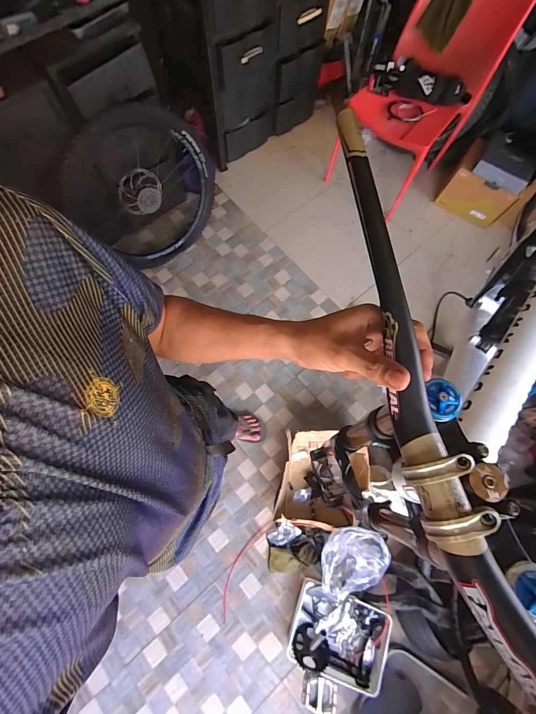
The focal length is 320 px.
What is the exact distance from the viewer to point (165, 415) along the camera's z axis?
1.151ft

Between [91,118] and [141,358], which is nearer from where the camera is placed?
[141,358]

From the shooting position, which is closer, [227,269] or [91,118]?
[91,118]

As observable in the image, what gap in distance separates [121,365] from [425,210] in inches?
79.06

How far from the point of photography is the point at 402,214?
69.74 inches

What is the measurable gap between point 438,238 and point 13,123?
193.9cm

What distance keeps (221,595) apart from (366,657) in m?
0.56

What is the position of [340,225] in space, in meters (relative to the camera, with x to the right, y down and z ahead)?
(0.399, -0.738, 1.800)

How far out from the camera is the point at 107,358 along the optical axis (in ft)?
0.84

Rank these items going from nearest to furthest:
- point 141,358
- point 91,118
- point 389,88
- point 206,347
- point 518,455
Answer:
point 141,358, point 206,347, point 91,118, point 518,455, point 389,88

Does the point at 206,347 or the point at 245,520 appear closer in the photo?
the point at 206,347

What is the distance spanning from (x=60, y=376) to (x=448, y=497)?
0.30m

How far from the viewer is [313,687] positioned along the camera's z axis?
1207mm

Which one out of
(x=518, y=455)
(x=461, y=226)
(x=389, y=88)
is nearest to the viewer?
(x=518, y=455)

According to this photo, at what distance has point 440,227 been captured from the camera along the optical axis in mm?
1787

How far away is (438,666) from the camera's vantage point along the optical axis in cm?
121.0

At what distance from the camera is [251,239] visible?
1726mm

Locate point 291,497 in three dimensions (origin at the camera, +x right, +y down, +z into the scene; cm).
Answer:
(9.1, 55.5, 131.7)

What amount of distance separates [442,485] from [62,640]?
28.7cm

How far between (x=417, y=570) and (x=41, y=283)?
149.7cm

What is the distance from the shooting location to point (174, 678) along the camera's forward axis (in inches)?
47.10

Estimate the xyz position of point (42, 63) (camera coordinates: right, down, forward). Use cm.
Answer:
(-70.5, -91.9, 96.4)

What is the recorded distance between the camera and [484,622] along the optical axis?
23.8cm
